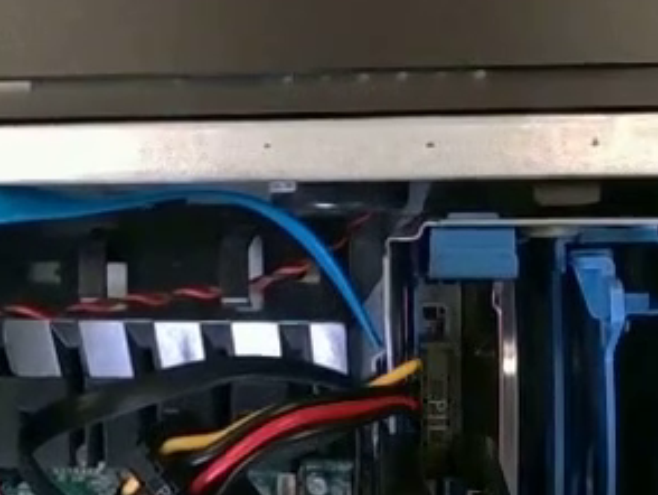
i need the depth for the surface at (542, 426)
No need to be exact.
About 206mm.
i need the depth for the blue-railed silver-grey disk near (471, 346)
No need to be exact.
About 172mm.
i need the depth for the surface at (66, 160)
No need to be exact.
About 160mm.
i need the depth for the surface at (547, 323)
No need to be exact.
About 203mm.
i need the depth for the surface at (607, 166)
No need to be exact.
About 147mm.
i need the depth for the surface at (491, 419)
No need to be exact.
About 173mm.
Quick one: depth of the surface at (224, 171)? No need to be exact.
About 156mm.
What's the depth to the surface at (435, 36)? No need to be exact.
About 148mm.
